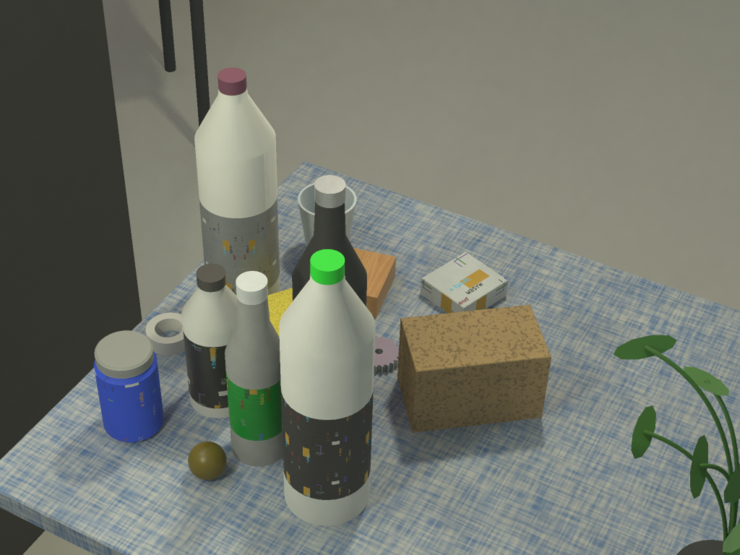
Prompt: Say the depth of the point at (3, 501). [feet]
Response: 4.4

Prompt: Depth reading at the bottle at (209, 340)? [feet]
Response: 4.4

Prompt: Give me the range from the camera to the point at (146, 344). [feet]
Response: 4.4

